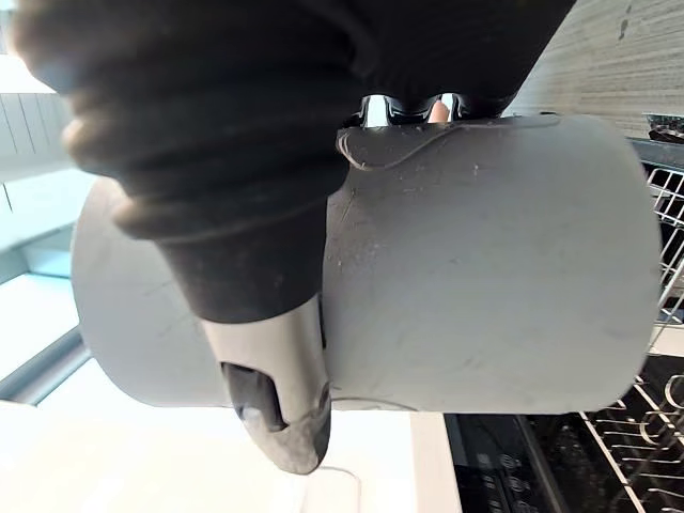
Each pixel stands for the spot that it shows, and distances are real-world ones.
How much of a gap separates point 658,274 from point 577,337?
0.02 m

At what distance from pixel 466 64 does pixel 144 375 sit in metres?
0.11

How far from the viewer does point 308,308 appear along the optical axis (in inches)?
2.48

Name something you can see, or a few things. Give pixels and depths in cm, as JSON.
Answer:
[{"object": "cup", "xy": [481, 268], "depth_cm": 7.5}]

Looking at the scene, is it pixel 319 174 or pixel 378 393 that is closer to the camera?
pixel 319 174

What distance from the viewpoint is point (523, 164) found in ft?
0.25

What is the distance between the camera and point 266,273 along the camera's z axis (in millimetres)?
54

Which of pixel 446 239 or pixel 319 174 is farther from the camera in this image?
pixel 446 239

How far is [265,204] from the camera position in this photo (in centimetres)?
4.8

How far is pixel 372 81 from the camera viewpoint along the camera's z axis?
66 millimetres

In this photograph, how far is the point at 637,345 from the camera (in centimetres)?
7.9

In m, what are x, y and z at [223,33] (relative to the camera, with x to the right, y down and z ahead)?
(-0.012, -0.027, 0.036)

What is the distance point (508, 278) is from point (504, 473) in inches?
16.79

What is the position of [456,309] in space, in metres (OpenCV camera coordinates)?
(0.029, 0.009, 0.077)

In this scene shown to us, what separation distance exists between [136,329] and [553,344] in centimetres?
10.7

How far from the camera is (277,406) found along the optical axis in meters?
0.07

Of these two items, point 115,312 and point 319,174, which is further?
point 115,312

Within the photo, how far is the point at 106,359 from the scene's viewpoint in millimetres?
90
